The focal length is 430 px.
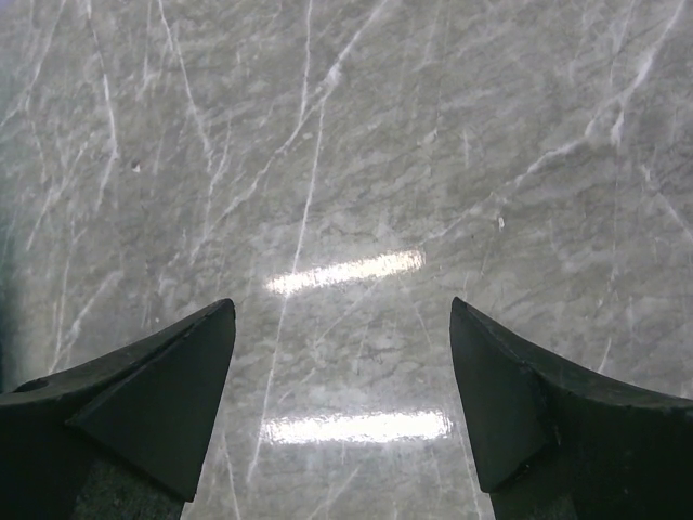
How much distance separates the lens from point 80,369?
8.6 centimetres

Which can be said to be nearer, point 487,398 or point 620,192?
point 487,398

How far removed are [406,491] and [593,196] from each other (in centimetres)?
24.2

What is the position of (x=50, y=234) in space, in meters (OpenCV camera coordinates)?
(-0.354, -0.027, 0.490)

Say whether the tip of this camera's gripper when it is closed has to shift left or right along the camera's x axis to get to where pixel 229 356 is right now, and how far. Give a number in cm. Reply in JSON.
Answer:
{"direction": "left", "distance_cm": 3.6}

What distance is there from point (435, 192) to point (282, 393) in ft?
0.67

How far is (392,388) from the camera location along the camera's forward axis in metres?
0.32

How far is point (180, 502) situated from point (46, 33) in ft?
2.08

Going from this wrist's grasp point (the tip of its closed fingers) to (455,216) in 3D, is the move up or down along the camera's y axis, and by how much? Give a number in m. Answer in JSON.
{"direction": "up", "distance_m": 0.049}

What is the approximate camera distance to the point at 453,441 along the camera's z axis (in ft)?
0.98

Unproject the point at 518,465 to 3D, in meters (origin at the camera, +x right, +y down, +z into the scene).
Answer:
(0.033, 0.042, 0.085)

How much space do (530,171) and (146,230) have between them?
36.0 cm

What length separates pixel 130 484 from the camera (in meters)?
0.08

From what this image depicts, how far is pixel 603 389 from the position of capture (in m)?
0.07

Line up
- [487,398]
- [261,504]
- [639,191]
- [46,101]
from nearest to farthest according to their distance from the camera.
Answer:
[487,398] < [639,191] < [261,504] < [46,101]

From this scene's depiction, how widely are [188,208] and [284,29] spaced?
0.19 meters

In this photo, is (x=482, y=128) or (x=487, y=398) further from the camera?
(x=482, y=128)

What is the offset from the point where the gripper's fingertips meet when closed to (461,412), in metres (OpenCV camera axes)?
(0.080, 0.089, 0.147)

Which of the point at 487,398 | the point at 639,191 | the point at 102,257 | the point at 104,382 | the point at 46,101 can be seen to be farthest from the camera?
the point at 46,101

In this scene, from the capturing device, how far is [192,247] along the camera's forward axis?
1.323ft

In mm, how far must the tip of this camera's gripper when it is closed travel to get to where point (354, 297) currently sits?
186

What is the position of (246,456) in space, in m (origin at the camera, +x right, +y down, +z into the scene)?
(-0.093, 0.171, 0.364)

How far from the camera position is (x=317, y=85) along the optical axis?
361 mm

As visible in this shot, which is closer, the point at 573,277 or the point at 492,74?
the point at 573,277

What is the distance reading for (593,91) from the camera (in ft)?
0.91

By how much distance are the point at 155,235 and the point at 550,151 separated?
36.2 centimetres

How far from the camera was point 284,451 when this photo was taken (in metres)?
0.35
